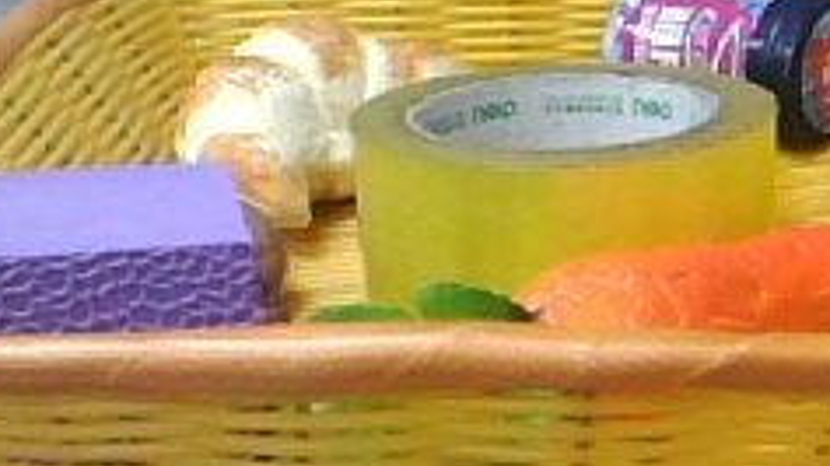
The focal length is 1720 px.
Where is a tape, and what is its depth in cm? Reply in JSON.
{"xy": [492, 173], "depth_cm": 39.9}
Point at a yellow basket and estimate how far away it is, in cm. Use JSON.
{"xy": [323, 464], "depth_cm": 27.9}
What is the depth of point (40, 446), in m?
0.278
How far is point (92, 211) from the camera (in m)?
0.329
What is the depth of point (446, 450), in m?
0.278
